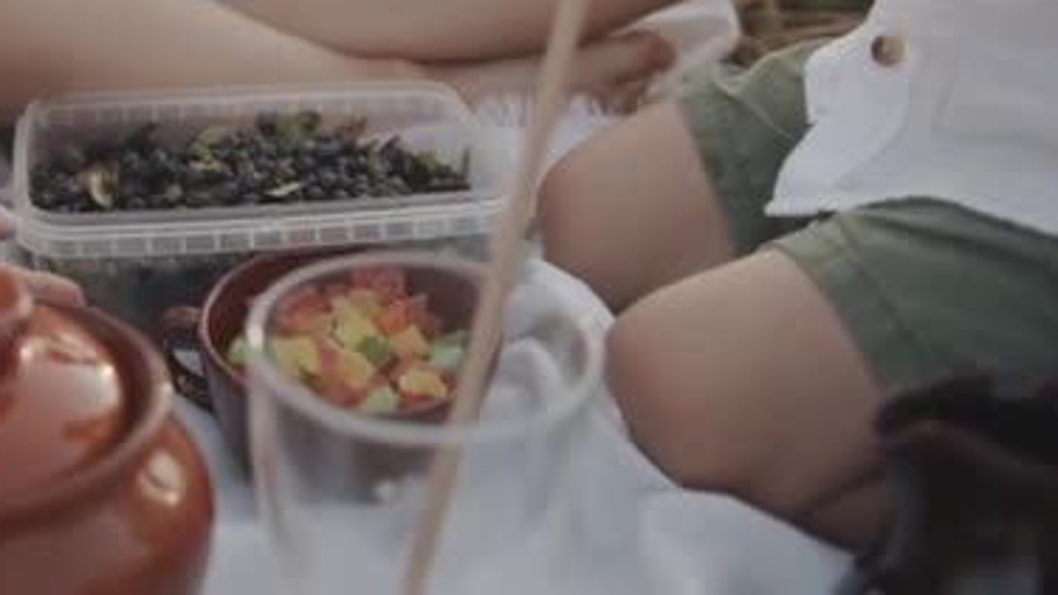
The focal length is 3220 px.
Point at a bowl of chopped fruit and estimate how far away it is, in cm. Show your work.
Position in the image: (328, 339)
Endpoints: (165, 348), (466, 331)
Apparent span = √((466 − 165)² + (348 − 331)²) = 301 px
True span ≈ 9.7 cm
Depth = focal length × true span / apparent span = 3220 × 9.7 / 301 = 103.8 cm
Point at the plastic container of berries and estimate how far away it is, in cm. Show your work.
Position in the image: (241, 184)
Endpoints: (15, 201), (495, 162)
Apparent span = √((495 − 15)² + (201 − 162)²) = 482 px
True span ≈ 18.0 cm
Depth = focal length × true span / apparent span = 3220 × 18.0 / 482 = 120.2 cm
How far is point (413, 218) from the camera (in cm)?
116.5
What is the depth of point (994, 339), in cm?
107.7
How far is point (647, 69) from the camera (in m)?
1.411
